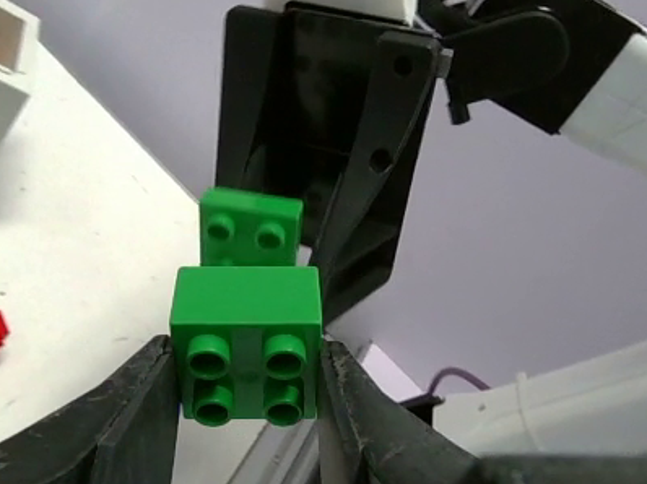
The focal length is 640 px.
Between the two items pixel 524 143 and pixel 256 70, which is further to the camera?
pixel 524 143

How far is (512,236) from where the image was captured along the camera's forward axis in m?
0.69

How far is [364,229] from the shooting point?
0.26m

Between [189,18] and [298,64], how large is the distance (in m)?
0.51

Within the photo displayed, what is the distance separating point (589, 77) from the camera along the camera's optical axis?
0.30m

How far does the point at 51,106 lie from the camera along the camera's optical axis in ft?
2.12

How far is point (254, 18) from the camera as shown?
242 millimetres

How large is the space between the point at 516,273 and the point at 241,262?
21.23 inches

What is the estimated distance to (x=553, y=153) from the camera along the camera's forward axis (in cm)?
65.7

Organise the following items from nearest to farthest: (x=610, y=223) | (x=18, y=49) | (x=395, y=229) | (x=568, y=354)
1. (x=395, y=229)
2. (x=18, y=49)
3. (x=610, y=223)
4. (x=568, y=354)

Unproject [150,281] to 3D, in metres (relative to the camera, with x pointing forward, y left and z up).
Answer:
(0.579, 0.160, -0.037)

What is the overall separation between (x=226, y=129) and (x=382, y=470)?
195 mm

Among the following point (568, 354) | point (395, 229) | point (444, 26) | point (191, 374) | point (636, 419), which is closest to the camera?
point (191, 374)

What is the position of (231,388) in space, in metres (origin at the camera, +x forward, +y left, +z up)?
(0.136, 0.020, -0.032)

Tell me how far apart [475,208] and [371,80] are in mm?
484

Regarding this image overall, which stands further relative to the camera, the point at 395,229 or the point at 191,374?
the point at 395,229

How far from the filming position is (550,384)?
425 mm

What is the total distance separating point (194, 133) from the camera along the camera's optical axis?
0.75 meters

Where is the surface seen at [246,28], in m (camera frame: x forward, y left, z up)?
(0.243, 0.029, 0.080)

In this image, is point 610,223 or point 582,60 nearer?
point 582,60

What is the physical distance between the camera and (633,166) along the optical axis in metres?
0.33

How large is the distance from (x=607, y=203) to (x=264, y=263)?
20.94 inches

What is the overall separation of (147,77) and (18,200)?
275mm
